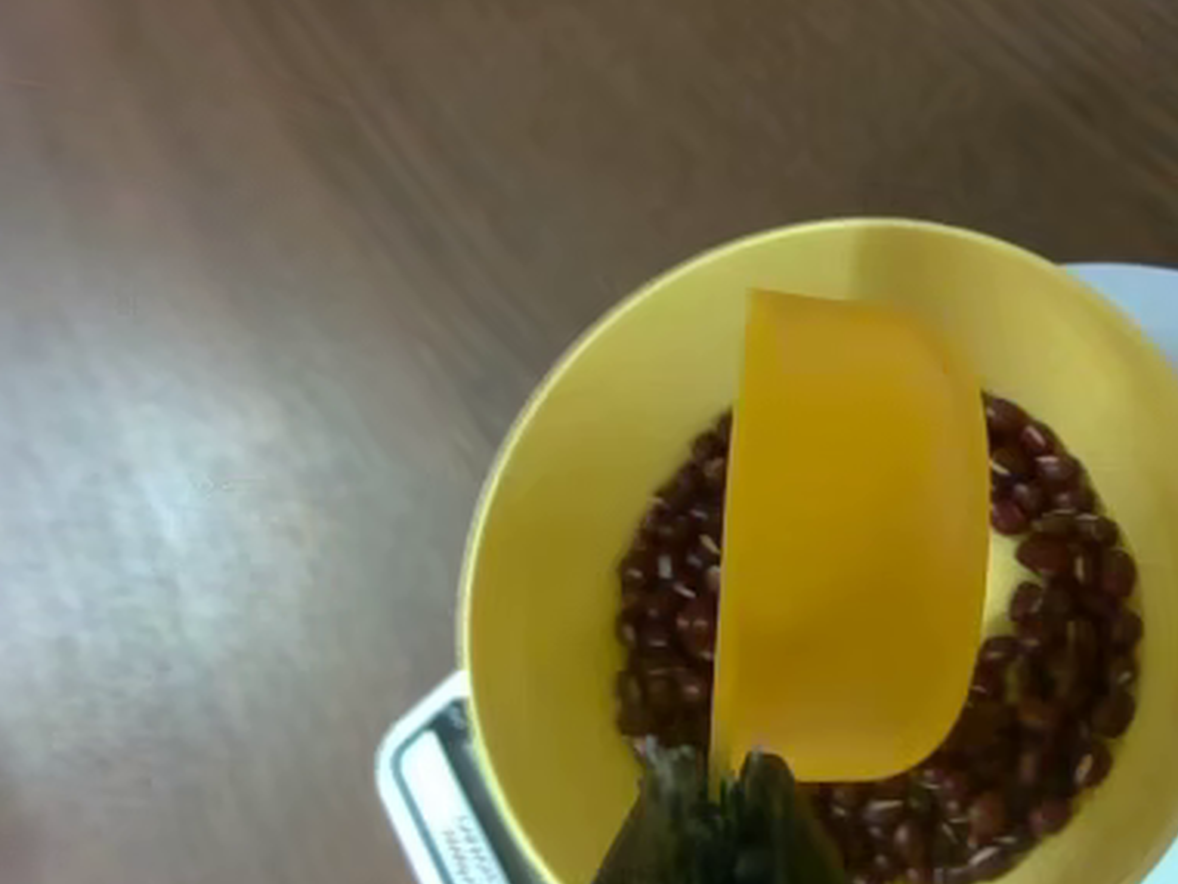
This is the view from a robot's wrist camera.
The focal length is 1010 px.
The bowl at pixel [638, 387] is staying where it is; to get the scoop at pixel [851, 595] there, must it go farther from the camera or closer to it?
Farther
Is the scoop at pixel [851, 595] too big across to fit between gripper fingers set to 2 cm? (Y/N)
Y
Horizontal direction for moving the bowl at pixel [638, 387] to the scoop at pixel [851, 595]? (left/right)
Right
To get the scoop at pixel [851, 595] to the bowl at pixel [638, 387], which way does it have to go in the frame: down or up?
Up
